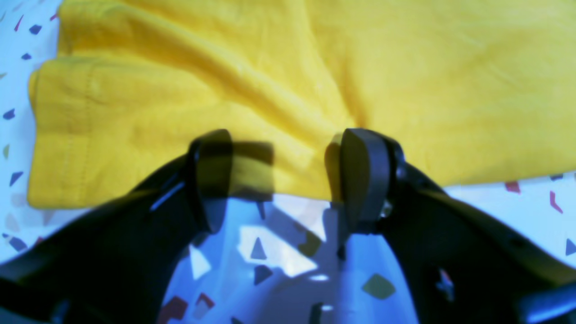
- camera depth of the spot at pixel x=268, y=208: 11.7 cm
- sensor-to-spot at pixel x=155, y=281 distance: 7.0 cm
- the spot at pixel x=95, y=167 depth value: 12.5 cm
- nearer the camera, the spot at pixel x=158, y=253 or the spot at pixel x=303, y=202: the spot at pixel x=158, y=253
